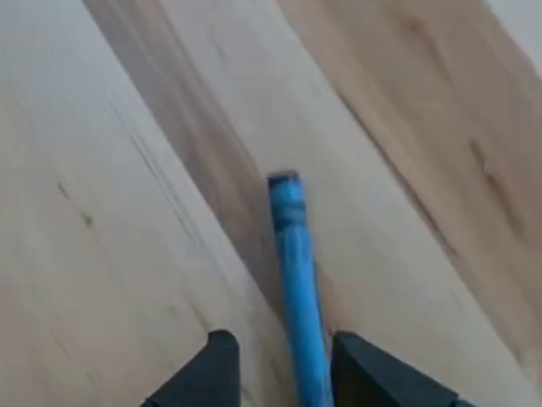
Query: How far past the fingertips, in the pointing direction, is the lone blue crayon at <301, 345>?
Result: About 18 millimetres.
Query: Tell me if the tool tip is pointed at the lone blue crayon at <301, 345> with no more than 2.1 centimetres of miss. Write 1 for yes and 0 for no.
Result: 1
